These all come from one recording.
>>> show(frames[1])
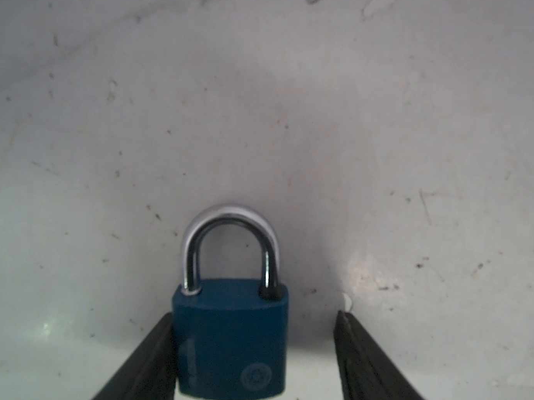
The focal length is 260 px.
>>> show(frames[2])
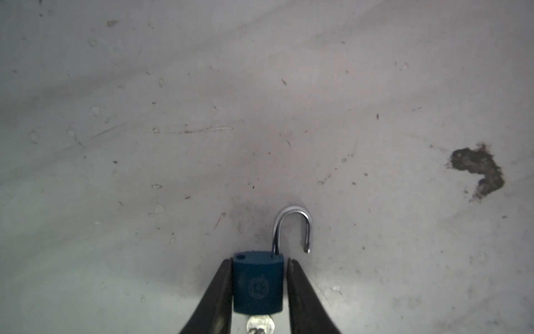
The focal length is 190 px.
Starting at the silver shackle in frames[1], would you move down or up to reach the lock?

down

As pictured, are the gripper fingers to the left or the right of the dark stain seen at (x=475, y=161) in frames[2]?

left

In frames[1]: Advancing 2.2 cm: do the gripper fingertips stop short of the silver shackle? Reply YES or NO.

NO

